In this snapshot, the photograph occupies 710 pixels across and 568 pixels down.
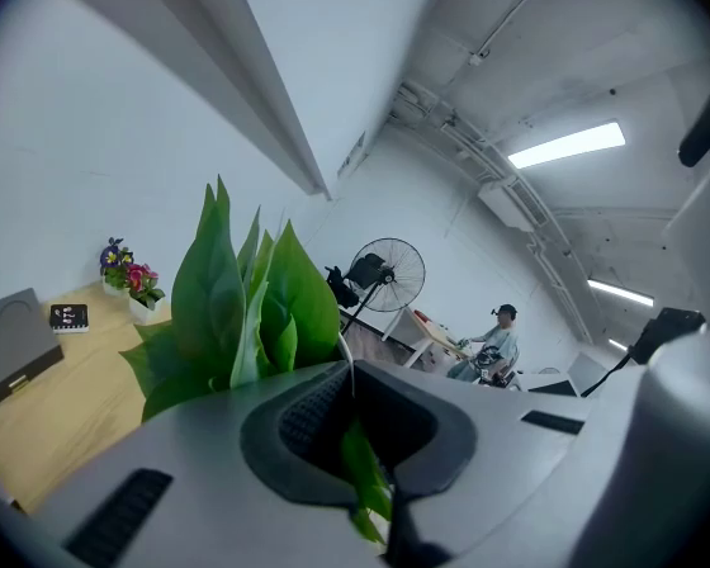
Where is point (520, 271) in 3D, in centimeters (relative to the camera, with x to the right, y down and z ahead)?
(328.8, -19.1, 312.3)

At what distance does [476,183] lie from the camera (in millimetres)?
2765

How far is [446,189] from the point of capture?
2791mm

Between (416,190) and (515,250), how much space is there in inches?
90.33

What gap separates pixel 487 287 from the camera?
123.91 inches

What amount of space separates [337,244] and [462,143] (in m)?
2.332

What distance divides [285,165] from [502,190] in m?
2.770

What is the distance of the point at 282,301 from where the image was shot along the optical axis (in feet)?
0.381

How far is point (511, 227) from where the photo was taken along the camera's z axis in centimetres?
294.9

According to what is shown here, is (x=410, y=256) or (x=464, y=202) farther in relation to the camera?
(x=464, y=202)

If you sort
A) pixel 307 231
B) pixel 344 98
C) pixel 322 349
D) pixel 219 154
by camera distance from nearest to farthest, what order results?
1. pixel 322 349
2. pixel 219 154
3. pixel 344 98
4. pixel 307 231

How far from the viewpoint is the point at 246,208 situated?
952 millimetres

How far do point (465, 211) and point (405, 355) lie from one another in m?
2.723

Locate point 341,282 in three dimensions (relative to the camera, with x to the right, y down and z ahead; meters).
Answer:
(-0.186, -0.025, 2.671)

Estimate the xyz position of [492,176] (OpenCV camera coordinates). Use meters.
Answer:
(2.126, -1.608, 2.309)

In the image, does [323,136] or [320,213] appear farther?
[320,213]

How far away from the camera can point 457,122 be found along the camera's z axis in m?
1.827

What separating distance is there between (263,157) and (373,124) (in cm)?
178.1

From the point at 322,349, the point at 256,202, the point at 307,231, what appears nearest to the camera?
the point at 322,349

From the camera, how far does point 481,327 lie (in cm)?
328.7

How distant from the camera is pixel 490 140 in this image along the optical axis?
170.5 cm

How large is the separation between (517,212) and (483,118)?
1.421m

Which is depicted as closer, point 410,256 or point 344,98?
point 344,98
